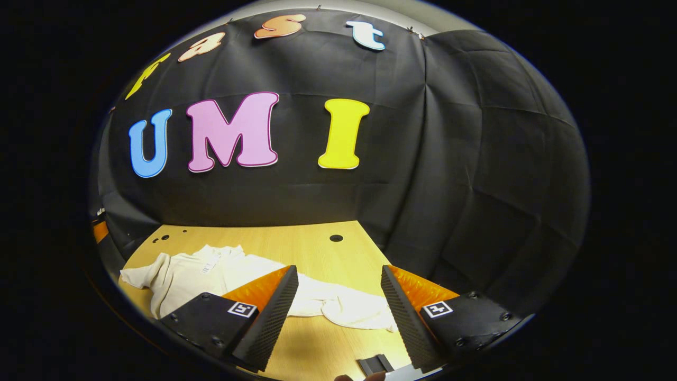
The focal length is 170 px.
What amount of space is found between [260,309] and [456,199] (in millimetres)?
767

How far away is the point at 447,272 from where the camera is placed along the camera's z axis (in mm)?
567

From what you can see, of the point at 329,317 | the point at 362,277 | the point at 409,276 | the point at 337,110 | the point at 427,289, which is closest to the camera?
the point at 427,289

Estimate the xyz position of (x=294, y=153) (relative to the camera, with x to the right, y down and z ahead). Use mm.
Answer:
(-172, -180, 613)

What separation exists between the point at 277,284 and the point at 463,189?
744 millimetres

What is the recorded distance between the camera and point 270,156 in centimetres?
58.2

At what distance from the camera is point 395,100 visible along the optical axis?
2.098 feet

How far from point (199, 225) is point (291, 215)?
0.491 metres

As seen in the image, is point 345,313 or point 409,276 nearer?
point 409,276

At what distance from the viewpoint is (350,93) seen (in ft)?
1.873

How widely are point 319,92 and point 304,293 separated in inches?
29.65

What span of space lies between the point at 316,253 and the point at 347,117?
0.594m

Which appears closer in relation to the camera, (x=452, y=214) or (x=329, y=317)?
(x=329, y=317)

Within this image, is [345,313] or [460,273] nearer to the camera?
[345,313]

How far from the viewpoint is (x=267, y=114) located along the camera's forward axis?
51.0 cm

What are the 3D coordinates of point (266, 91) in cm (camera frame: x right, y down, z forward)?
(-26.7, -42.8, 46.7)

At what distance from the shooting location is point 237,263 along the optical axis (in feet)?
1.463

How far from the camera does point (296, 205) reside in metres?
0.714

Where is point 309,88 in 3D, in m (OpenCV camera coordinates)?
(-0.112, -0.452, 0.514)

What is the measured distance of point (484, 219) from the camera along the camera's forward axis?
0.465 meters

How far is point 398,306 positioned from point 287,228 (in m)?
0.709

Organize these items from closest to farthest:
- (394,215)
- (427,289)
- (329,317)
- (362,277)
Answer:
(427,289)
(329,317)
(362,277)
(394,215)

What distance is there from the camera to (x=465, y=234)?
21.24 inches
